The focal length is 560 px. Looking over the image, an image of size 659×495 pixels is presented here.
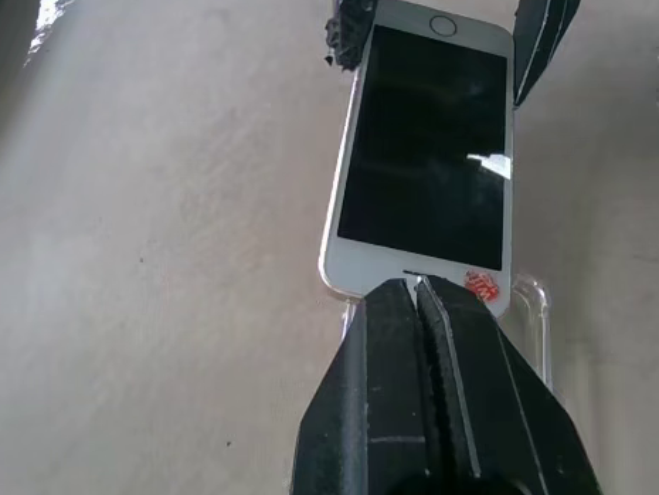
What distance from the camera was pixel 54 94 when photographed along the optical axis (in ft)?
0.75

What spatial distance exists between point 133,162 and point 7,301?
0.06 m

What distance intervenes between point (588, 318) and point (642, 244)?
0.124 ft

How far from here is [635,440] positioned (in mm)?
145

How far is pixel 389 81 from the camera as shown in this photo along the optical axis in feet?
0.61

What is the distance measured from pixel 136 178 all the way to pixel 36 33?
0.335 ft

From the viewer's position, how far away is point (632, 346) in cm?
16.1

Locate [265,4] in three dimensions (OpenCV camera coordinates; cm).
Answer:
(-2.9, -11.2, 26.3)

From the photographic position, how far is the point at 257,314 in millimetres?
171

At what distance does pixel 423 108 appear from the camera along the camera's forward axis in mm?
183

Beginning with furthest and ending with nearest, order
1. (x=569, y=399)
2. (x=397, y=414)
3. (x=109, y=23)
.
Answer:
(x=109, y=23) > (x=569, y=399) > (x=397, y=414)

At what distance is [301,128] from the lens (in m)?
0.21

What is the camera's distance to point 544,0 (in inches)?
7.35

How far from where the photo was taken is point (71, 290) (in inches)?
6.94

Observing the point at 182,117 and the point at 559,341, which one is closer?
the point at 559,341

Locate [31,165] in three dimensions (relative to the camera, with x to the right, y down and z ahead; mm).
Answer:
(-106, -29, 206)

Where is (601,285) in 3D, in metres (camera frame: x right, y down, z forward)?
(0.087, 0.012, 0.173)

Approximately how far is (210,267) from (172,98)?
0.274ft

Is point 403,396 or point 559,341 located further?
point 559,341

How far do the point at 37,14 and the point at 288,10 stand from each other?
0.366 feet

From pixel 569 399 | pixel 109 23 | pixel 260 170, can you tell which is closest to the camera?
pixel 569 399

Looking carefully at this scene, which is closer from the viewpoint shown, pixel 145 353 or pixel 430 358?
pixel 430 358

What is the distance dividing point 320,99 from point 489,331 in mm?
168
